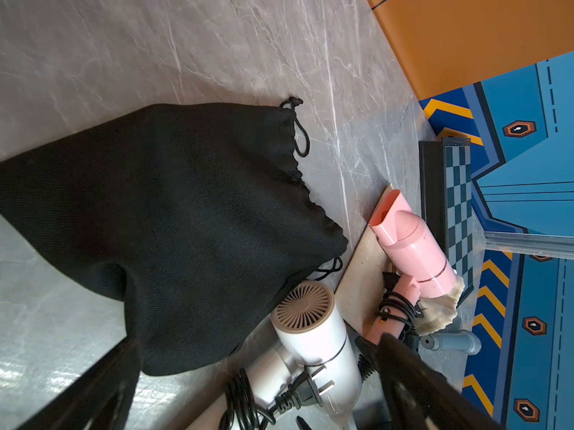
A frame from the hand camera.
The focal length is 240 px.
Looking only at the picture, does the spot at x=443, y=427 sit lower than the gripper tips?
Yes.
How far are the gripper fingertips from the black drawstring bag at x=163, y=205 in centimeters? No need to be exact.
Around 11 cm.
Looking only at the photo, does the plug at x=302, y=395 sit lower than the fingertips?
Yes.
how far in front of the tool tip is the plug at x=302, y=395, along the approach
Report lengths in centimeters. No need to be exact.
Around 6 cm.
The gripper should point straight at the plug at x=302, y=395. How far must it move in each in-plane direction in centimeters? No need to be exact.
4 cm to the right, 14 cm down.
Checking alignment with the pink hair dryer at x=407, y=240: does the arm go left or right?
Right.
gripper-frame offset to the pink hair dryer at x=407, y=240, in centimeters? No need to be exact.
20 cm to the right, 9 cm down, 21 cm forward.
